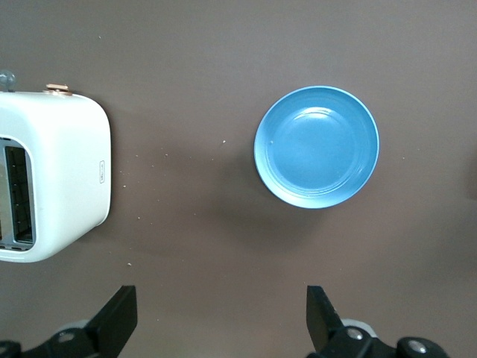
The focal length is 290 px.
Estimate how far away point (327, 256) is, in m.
0.537
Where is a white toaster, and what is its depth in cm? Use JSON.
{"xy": [55, 134], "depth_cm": 35.8}
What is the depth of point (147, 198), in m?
0.526
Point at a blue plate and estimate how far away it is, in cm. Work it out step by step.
Location: (317, 139)
Endpoints: (254, 146), (378, 146)
Size in pixels = 378 - 254 = 124 px
Actual size ≈ 19.7 cm
Depth = focal length · actual size / size in pixels = 290 · 19.7 / 124 = 46.1 cm
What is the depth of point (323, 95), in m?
0.451
